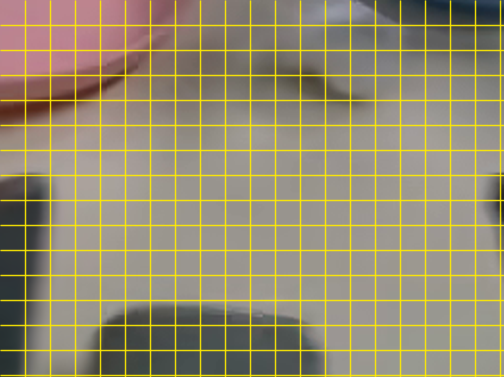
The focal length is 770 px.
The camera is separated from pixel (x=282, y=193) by 11.4 in.
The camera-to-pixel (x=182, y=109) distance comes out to 12.5 in.
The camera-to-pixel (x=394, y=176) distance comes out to 12.0 in.
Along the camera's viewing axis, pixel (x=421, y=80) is 14.0 in out.
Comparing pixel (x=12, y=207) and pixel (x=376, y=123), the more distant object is pixel (x=376, y=123).
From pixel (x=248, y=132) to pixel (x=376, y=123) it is 2.2 in.
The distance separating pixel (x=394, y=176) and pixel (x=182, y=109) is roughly 3.5 in.
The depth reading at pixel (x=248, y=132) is 12.3 in.
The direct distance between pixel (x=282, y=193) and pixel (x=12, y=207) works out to 8.0 in.
